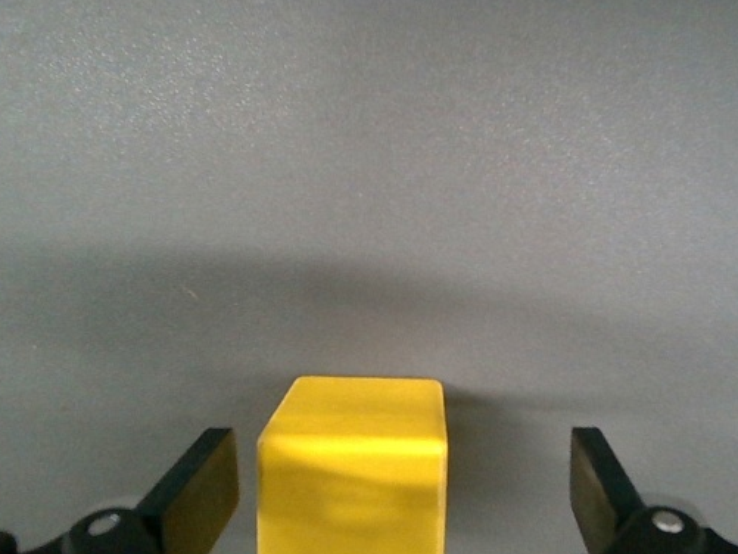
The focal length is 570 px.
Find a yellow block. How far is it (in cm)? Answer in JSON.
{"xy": [352, 447], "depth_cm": 14.5}
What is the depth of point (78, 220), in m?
0.187
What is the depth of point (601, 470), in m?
0.125
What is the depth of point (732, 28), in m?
0.191
